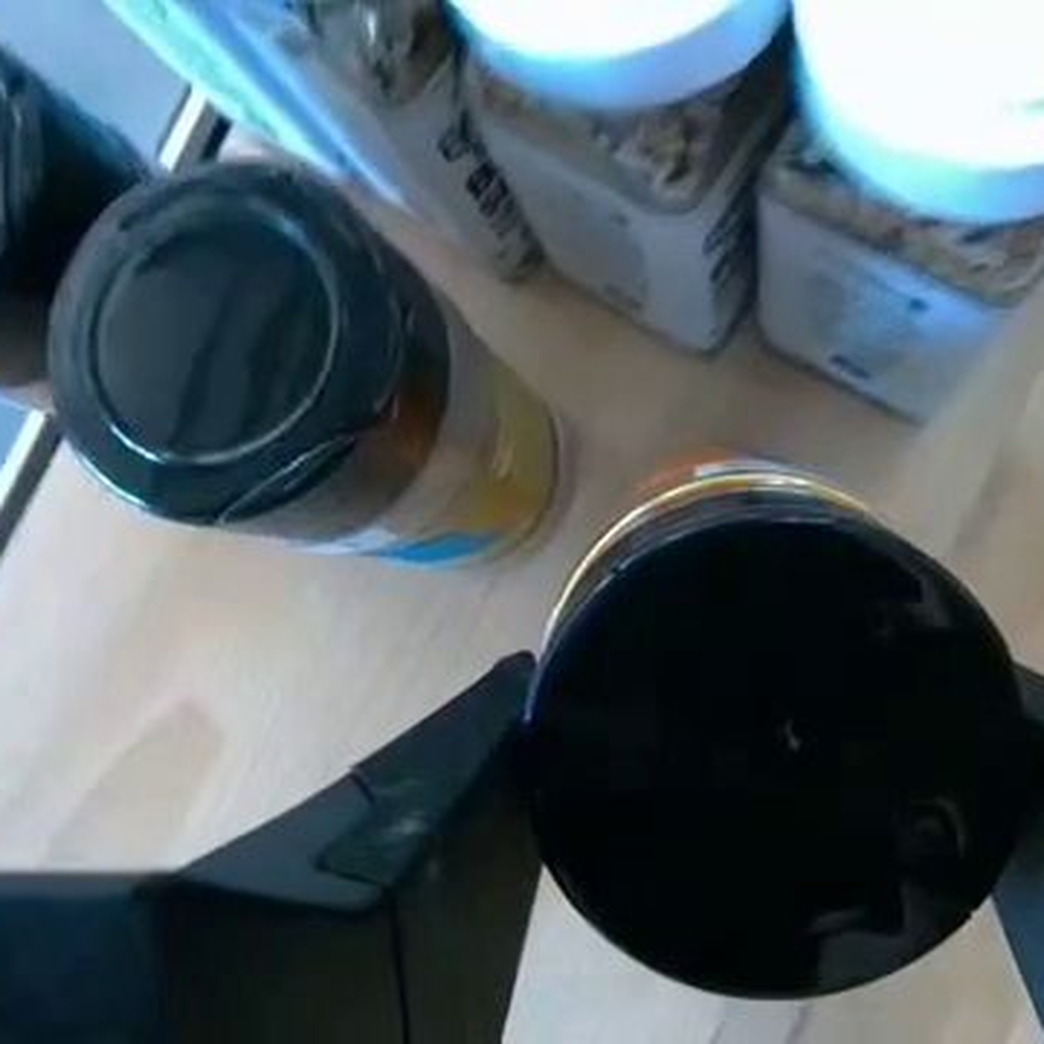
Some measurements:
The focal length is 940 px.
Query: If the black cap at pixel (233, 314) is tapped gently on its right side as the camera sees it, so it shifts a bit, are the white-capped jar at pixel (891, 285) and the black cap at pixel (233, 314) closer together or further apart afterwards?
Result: further apart
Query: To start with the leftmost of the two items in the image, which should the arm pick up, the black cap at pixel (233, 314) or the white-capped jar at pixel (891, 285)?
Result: the black cap
